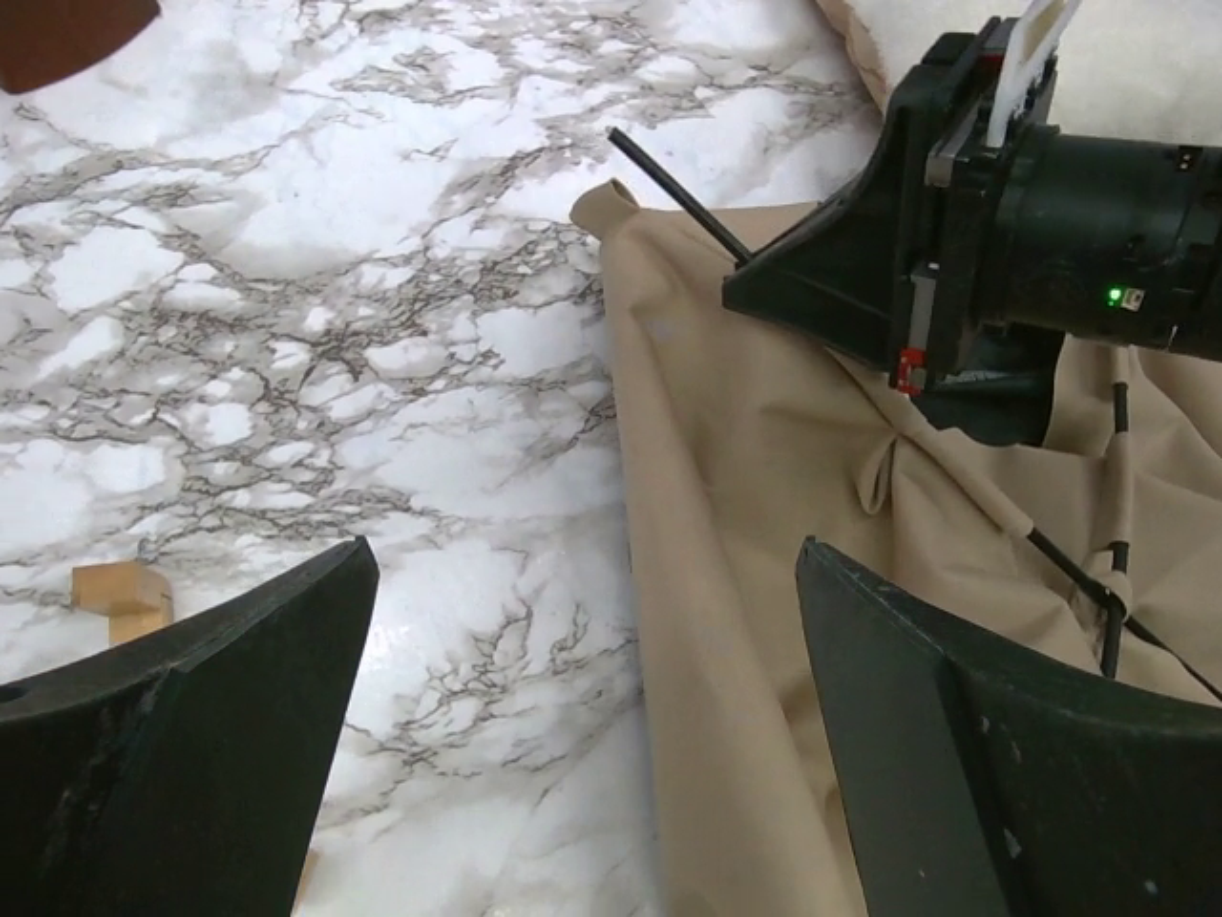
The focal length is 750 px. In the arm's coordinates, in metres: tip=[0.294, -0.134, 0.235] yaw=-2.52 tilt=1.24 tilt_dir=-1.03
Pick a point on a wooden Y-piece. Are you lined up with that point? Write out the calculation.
Wooden Y-piece: pixel (125, 591)
Going straight down, the gripper lands at: (486, 666)
Error right in the picture: about -0.141 m
Error up in the picture: about 0.018 m
Picture right, in the arm's axes = (cos(yaw), sin(yaw)) = (cos(-2.52), sin(-2.52)) = (-0.813, -0.582)
Picture up, in the arm's axes = (-sin(yaw), cos(yaw)) = (0.582, -0.813)
Move = error right * picture right + error up * picture up = -0.141 * (-0.813, -0.582) + 0.018 * (0.582, -0.813) = (0.125, 0.067) m
New position = tip + move = (0.294, -0.134) + (0.125, 0.067) = (0.419, -0.067) m
Distance to move = sqrt(0.125^2 + 0.067^2) = 0.142 m
Lined up (within 0.02 m)? 0.142 >= 0.02, so no
